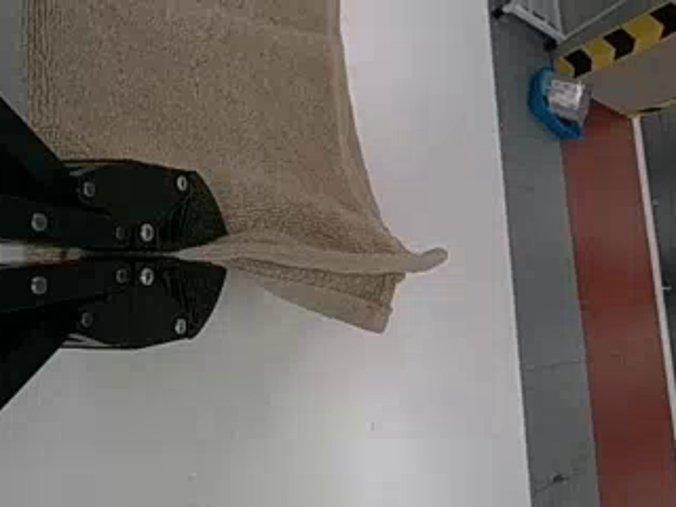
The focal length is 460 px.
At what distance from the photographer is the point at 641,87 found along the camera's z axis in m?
2.159

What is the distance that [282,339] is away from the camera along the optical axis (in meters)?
0.285

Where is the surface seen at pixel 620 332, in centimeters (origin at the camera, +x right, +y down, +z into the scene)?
(140.7, 39.6, 215.8)

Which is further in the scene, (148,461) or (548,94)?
(548,94)

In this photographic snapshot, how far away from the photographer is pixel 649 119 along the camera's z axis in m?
2.786

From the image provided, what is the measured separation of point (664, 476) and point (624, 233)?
1281 millimetres

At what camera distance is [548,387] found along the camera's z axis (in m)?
1.752

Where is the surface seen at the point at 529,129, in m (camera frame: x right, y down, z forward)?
(0.844, -0.546, 1.947)

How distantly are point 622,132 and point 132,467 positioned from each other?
2958 millimetres

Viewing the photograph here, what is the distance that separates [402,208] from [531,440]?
1628mm

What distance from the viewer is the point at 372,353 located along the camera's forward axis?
0.317 metres

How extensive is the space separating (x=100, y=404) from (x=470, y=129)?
0.345 metres

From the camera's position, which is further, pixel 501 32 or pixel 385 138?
pixel 501 32

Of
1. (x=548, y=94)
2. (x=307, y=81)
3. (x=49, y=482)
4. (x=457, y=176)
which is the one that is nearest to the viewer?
(x=49, y=482)

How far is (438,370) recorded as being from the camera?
13.60 inches

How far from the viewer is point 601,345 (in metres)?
2.038

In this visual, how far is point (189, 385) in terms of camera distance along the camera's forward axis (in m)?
0.253

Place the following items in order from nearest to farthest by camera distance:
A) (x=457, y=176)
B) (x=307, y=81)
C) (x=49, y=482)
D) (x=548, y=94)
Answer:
(x=49, y=482) < (x=307, y=81) < (x=457, y=176) < (x=548, y=94)

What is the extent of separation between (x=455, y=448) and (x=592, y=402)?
77.44 inches

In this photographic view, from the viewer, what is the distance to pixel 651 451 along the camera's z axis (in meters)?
2.176

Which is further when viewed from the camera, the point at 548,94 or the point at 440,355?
the point at 548,94

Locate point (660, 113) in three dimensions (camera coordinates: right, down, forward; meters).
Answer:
(2.191, -0.958, 2.903)

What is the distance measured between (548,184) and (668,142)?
5.514 ft
